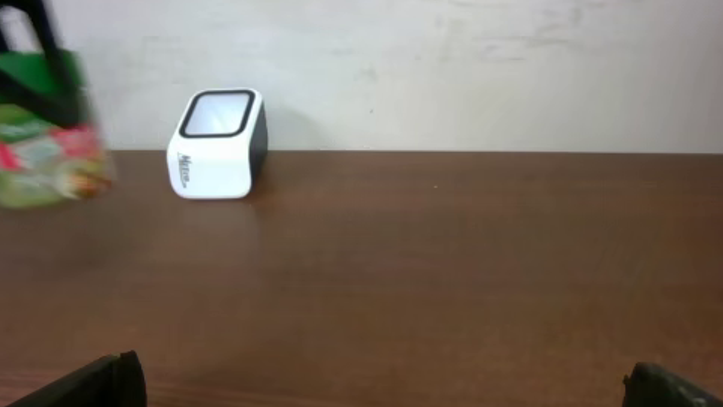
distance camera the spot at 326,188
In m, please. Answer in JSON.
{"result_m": 0.549}

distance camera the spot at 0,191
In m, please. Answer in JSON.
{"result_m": 0.275}

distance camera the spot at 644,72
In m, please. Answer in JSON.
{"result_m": 0.545}

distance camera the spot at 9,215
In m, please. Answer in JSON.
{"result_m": 0.533}

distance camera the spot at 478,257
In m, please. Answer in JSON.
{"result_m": 0.416}

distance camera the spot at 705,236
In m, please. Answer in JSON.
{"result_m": 0.426}

